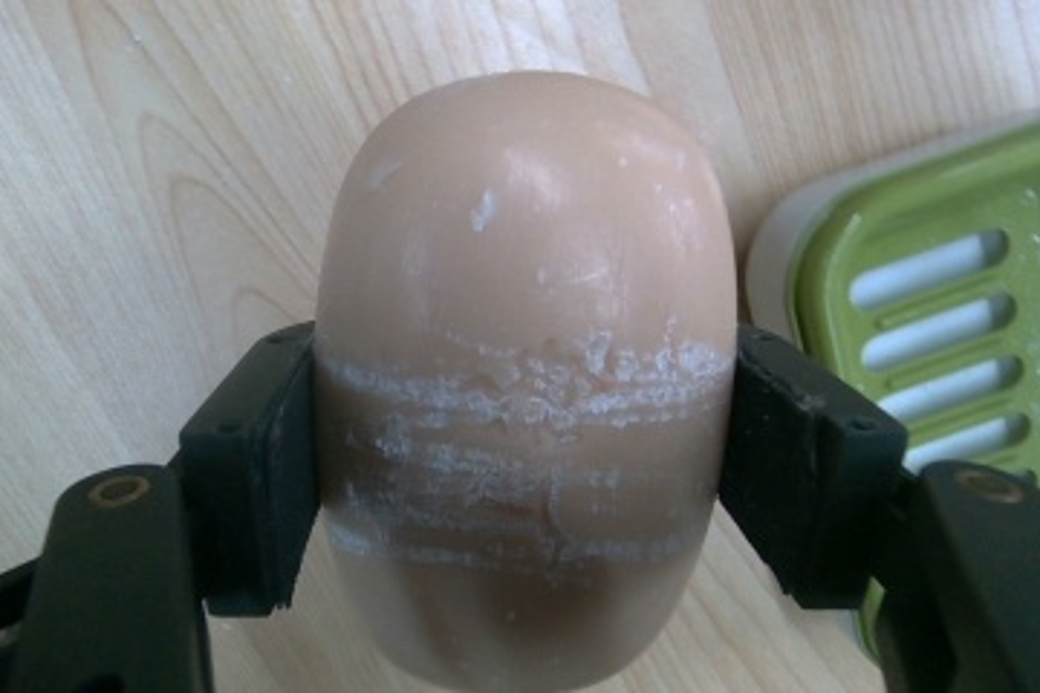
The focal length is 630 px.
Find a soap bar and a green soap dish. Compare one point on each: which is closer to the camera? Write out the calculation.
Soap bar: pixel (524, 336), depth ≈ 7.2 cm
Green soap dish: pixel (920, 267), depth ≈ 15.9 cm
Comparison: 7.2 < 15.9
Closer to the camera: soap bar
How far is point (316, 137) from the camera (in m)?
0.15
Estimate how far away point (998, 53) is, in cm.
15.5
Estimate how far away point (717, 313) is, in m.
0.08
